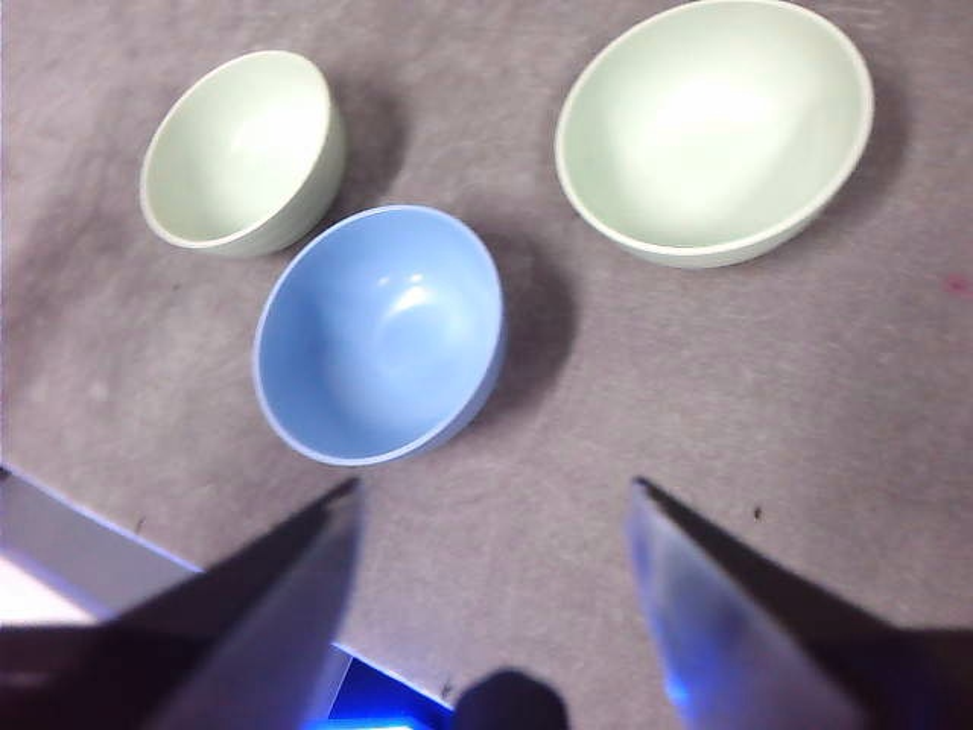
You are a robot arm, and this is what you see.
Looking down the gripper's axis, how far ahead of the tips is the blue bowl at pixel column 383, row 333, in cm? Number only.
26.3
L/R offset to the blue bowl at pixel column 383, row 333 from the tips, in cm?
6.6 left
